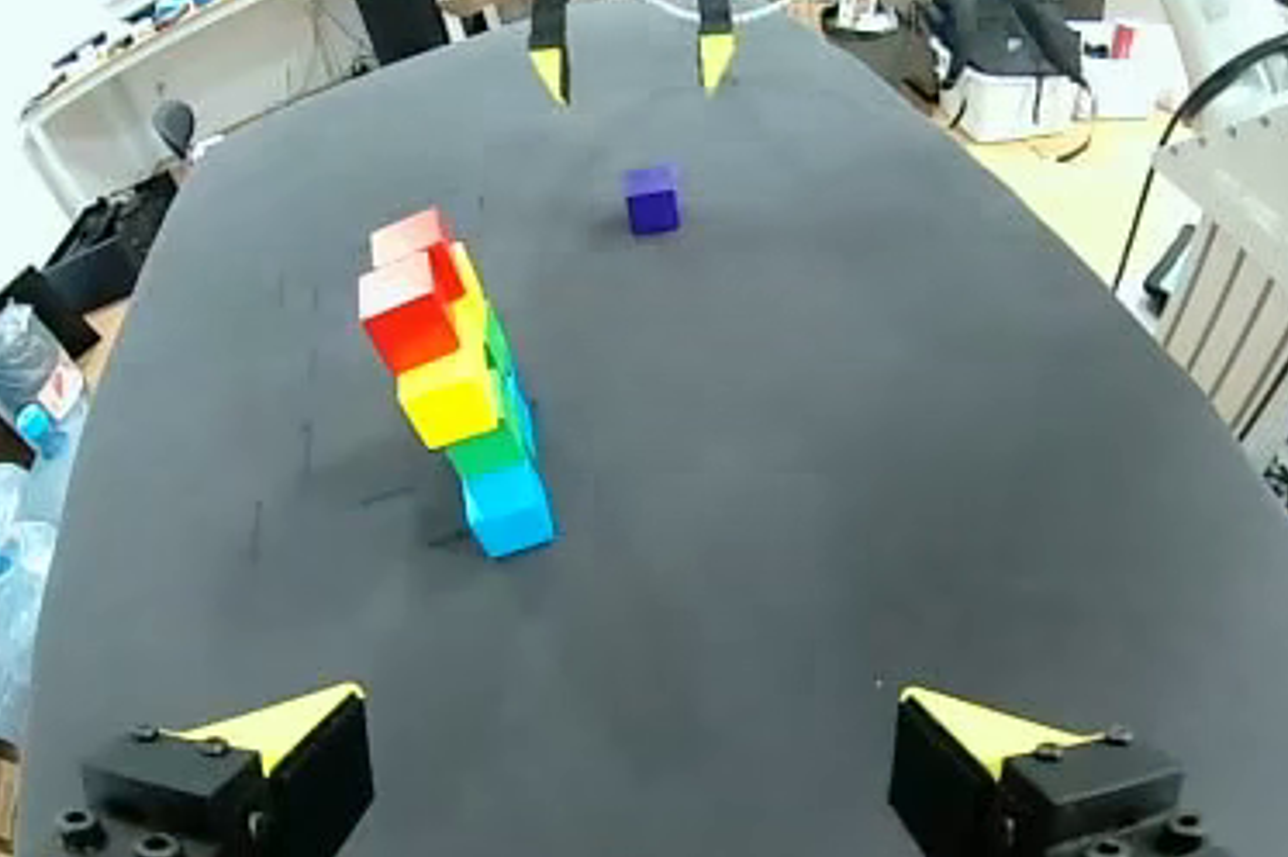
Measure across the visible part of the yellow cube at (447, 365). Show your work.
Real size ≈ 3.4 cm
Edges: (401, 374), (486, 358)
Size in pixels = √((486 - 401)² + (374 - 358)²) = 86 px
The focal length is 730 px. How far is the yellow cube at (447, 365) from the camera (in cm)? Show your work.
Depth = focal length · real size / size in pixels = 730 · 3.4 / 86 = 28.9 cm
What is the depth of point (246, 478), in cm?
37.8
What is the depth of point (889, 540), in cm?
29.0
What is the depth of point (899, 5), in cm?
179.4
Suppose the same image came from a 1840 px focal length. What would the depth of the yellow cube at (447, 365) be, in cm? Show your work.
Depth = focal length · real size / size in pixels = 1840 · 3.4 / 86 = 72.7 cm
